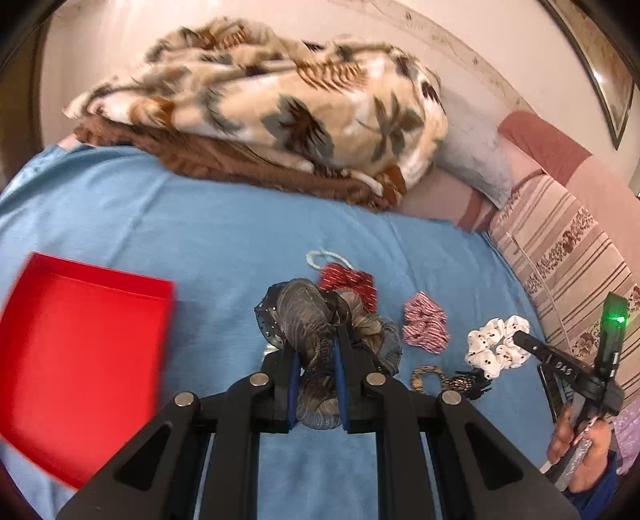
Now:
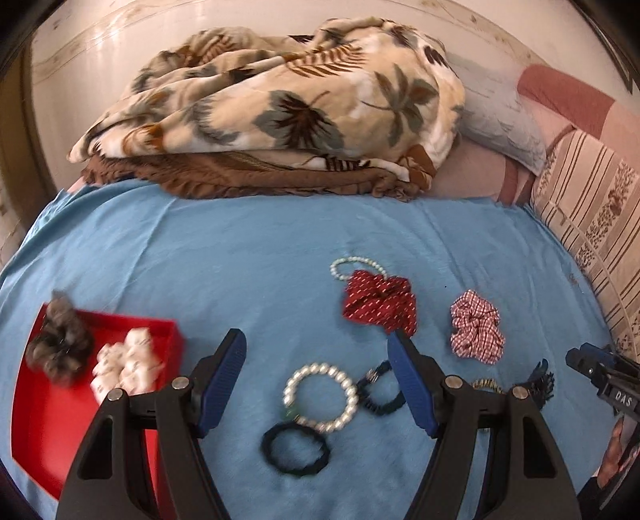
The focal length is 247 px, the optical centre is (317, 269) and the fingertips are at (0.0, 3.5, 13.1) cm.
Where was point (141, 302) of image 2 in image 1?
[132, 264]
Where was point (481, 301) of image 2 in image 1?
[430, 302]
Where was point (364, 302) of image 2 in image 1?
[335, 288]
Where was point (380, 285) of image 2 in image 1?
[349, 276]
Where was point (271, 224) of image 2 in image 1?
[257, 212]
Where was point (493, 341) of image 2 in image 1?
[439, 335]
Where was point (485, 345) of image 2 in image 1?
[432, 337]
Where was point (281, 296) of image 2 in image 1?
[263, 275]
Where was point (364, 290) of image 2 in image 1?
[336, 278]
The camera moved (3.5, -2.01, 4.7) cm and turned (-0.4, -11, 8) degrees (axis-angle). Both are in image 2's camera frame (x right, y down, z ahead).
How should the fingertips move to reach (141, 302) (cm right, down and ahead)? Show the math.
Match in image 1: (132, 264)
Lens distortion: large, but it has little effect on this depth
Without the rotation = (132, 264) rotated by (0.4, 11, -8) degrees = (198, 283)
Disparity in x = 198 - 141 = 57 px
Pixels from centre = 198 - 317 = -119 px
Depth = (focal length * move right - pixels from centre * move ahead) / disparity = (247 * 3.5 - (-119) * 4.7) / 57 = (864.5 - (-559.3)) / 57 = 1423.8 / 57 = 25.0 cm
Right of the camera: about -22.2 cm
Down from the camera: about 4.2 cm
Offset = (right, down, depth) - fingertips = (-22.2, 4.2, 25.0) - (0.0, 3.5, 13.1) = (-22.2, 0.7, 11.9) cm
Would closing now pinch that exact spot? no
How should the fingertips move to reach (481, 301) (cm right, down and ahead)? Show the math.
Match in image 1: (430, 302)
Lens distortion: too large to triangulate
Depth: about 25.7 cm
Right of the camera: about 20.3 cm
Down from the camera: about 4.0 cm
Offset = (right, down, depth) - fingertips = (20.3, 4.0, 25.7) - (0.0, 3.5, 13.1) = (20.3, 0.5, 12.6) cm
Would closing now pinch that exact spot? no
